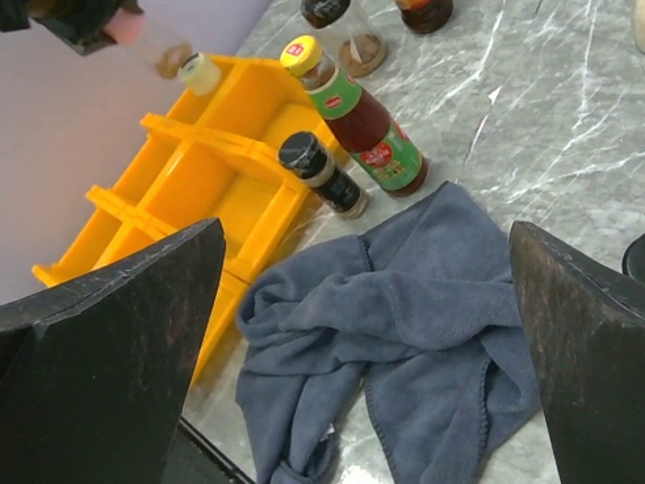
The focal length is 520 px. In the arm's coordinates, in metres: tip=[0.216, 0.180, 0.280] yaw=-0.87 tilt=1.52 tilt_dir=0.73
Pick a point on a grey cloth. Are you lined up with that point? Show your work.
Grey cloth: pixel (405, 305)
Going straight down, the gripper lands at: (583, 413)
Gap right in the image ~ -0.113 m
Gap up in the image ~ 0.085 m
Image right, in the arm's axes = (cos(yaw), sin(yaw)) = (cos(-0.87), sin(-0.87)) = (0.645, -0.764)
Image up, in the arm's axes = (-sin(yaw), cos(yaw)) = (0.764, 0.645)
Move = gap right * image right + gap up * image up = -0.113 * (0.645, -0.764) + 0.085 * (0.764, 0.645) = (-0.008, 0.141) m
Target = tip + move = (0.216, 0.180) + (-0.008, 0.141) = (0.208, 0.321) m
Distance to move = sqrt((-0.008)**2 + 0.141**2) = 0.141 m
Lined up (within 0.02 m)? 0.141 >= 0.02, so no
